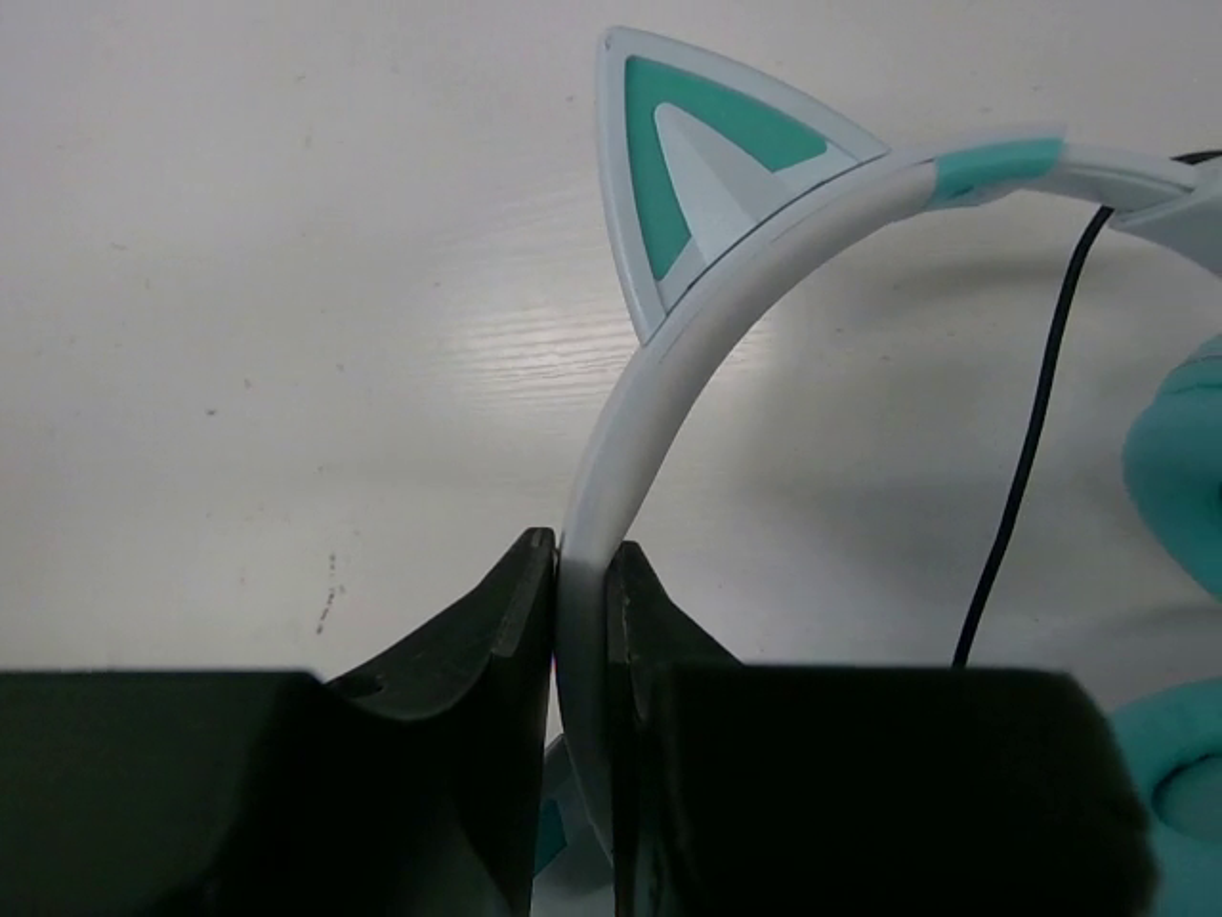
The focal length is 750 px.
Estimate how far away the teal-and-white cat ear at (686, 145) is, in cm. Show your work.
Physical span ~ 4.1 cm
Endpoints: (603, 39), (751, 228)
Apparent span = sqrt((751 - 603)**2 + (228 - 39)**2) = 240 px
Distance from the camera = focal length * physical span / apparent span = 750 * 4.1 / 240 = 12.8 cm
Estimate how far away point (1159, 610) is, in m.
0.25
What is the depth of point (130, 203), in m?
0.35
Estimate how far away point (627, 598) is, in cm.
10.7
